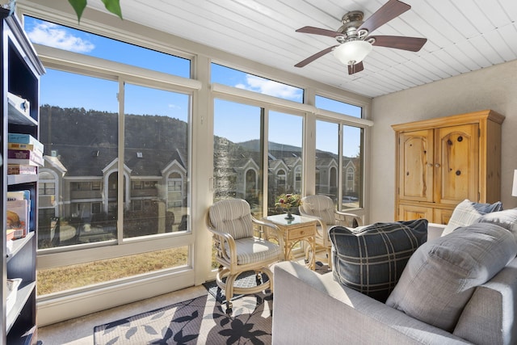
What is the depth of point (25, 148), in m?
1.397
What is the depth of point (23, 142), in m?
1.396
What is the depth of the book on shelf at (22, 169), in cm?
143.3
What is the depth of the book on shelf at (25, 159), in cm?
139.6
